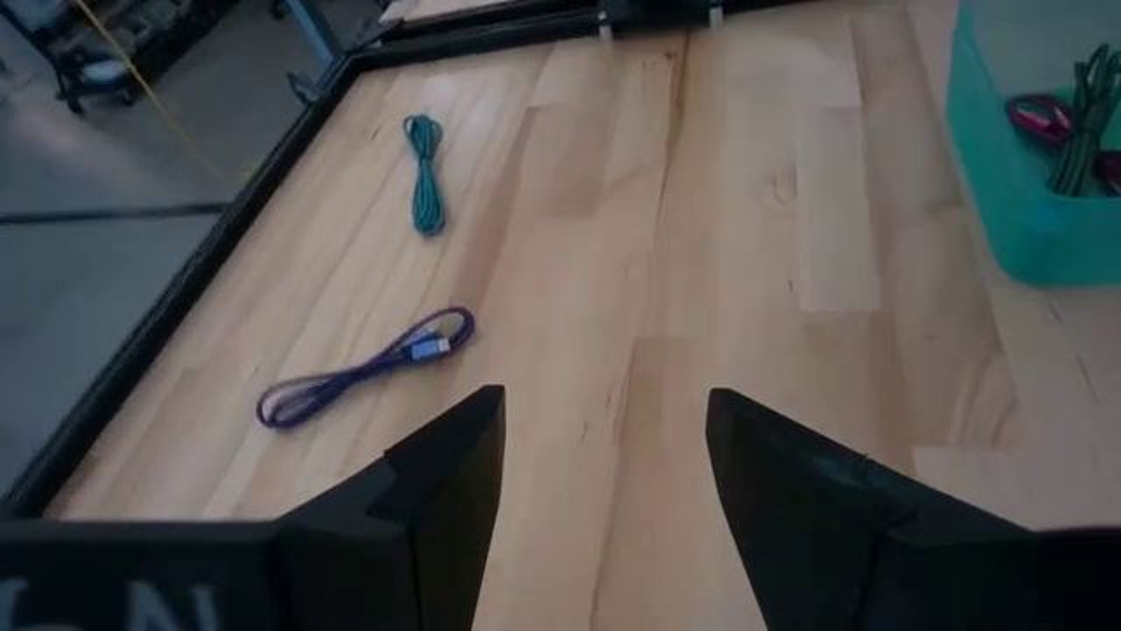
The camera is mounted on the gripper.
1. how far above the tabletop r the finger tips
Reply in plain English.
I'd estimate 181 mm.
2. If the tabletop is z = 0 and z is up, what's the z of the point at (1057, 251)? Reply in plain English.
It's 29 mm up.
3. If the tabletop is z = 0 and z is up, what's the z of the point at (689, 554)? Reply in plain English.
It's 0 mm up.
